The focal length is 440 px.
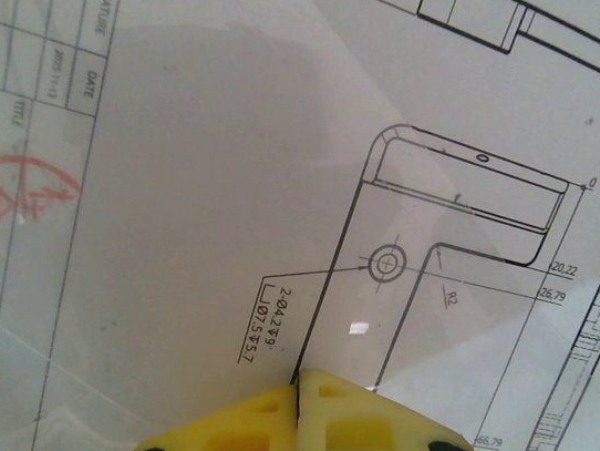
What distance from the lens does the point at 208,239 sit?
77mm

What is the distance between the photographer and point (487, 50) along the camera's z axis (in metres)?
0.081

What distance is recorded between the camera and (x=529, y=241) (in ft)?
0.308

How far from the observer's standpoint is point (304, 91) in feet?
0.245

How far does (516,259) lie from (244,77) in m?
0.068

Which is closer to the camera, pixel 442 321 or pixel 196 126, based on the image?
pixel 196 126

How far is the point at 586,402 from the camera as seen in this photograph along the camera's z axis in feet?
0.361

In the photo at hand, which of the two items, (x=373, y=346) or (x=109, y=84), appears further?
(x=373, y=346)

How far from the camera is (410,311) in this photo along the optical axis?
0.090 m

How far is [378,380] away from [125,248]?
0.058 metres

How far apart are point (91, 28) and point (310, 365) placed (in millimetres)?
71

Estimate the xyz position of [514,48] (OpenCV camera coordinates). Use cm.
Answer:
(4.0, -3.3, 8.2)

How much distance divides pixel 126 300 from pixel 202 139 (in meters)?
0.032

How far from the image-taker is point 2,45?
0.064 m

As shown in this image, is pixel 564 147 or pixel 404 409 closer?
pixel 404 409

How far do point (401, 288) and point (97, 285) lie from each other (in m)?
0.057

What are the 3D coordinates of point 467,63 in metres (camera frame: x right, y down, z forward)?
(0.031, -0.029, 0.080)

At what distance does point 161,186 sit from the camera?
2.89 inches

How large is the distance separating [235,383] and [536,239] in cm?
7.0

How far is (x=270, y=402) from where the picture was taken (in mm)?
76

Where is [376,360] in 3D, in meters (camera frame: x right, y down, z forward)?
(0.016, 0.028, 0.091)
